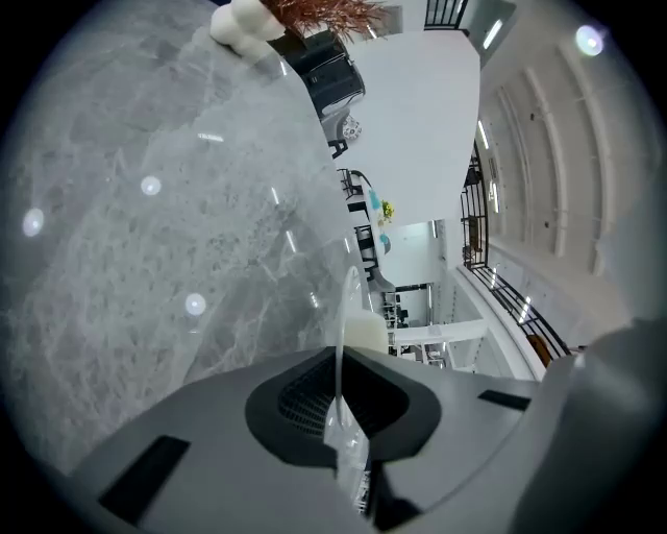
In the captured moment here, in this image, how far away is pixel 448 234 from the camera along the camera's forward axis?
3689 millimetres

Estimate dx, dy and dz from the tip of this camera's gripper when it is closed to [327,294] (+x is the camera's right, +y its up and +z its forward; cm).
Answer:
(-2.1, 0.8, 15.6)

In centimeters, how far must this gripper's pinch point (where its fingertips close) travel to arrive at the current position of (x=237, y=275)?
10.1

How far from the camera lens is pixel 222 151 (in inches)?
4.20

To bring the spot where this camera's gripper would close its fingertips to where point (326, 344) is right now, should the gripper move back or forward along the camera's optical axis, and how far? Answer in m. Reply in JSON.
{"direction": "forward", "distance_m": 0.119}

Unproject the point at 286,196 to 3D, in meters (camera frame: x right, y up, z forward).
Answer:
(-0.067, 0.096, 0.195)

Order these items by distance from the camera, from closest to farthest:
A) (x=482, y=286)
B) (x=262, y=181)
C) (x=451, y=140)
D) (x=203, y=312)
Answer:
(x=203, y=312) → (x=262, y=181) → (x=451, y=140) → (x=482, y=286)

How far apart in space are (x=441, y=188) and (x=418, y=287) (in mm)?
4020

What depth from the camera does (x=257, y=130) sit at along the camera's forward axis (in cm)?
14.9

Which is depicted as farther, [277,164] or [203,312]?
[277,164]

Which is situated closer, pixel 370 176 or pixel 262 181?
pixel 262 181

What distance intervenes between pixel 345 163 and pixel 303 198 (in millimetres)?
2891

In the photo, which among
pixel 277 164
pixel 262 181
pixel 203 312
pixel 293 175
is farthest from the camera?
pixel 293 175

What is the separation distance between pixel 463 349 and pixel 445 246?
284.1cm

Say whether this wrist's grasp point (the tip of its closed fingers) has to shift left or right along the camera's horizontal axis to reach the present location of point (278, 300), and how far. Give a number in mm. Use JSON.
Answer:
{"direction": "left", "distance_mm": 67}

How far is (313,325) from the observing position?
208 millimetres

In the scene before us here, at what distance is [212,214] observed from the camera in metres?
0.100

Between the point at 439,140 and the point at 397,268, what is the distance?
413.3cm

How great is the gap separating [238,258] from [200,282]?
0.038 meters

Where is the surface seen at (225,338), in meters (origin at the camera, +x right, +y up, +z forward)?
(-0.081, -0.052, 0.096)

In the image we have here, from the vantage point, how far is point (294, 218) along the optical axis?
8.17 inches

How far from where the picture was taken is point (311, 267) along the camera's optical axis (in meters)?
0.229

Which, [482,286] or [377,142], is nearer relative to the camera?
[377,142]

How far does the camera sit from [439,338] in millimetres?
2254

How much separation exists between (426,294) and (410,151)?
488.2cm

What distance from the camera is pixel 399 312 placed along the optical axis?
5.570m

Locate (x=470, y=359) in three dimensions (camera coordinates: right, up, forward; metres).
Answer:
(3.178, -2.151, 2.708)
